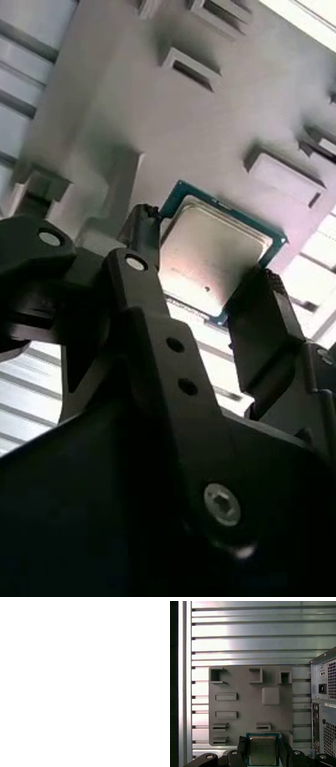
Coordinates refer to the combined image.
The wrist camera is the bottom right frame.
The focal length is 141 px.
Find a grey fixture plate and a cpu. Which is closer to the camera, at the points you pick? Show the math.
Grey fixture plate: at (248, 707), depth ≈ 36.5 cm
Cpu: at (262, 750), depth ≈ 14.8 cm
Comparison: 14.8 < 36.5
Closer: cpu
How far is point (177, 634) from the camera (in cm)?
124.5
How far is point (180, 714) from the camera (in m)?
0.375
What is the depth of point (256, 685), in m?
0.366
